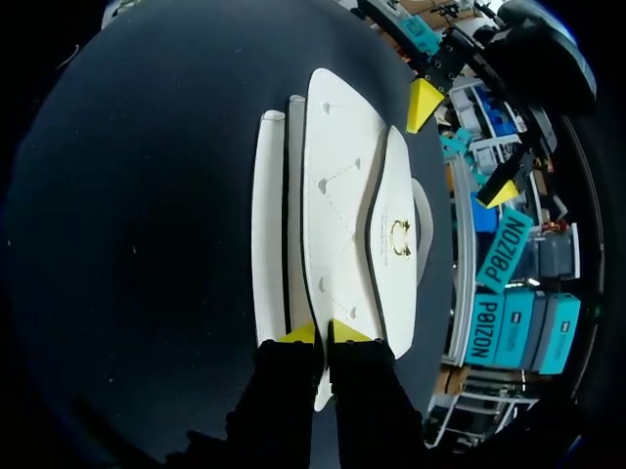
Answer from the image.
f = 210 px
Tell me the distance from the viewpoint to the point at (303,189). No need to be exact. 93 mm
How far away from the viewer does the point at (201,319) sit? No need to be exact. 103 mm
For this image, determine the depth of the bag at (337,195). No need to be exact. 108 mm
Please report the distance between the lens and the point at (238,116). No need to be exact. 123 mm
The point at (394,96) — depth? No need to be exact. 297 mm
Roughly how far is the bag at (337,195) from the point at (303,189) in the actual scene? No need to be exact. 23 mm
